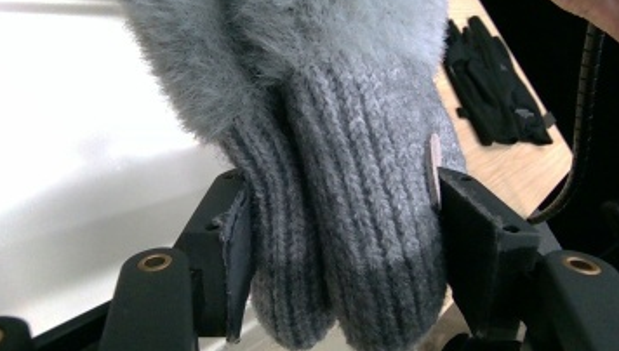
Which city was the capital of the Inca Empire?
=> The capital of the Inca Empire was Cusco.
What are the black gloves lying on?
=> A light wooden surface
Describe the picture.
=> A black gripper holds grey knitted mittens with fluffy trim, with a smooth white surface on the left and black gloves on a wooden surface on the right.
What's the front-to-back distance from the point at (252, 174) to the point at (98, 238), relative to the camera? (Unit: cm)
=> about 11.2 cm
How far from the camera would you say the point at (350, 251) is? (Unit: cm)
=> about 8.1 cm
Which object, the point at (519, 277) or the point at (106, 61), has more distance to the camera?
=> the point at (106, 61)
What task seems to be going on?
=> Picking up or moving handwear
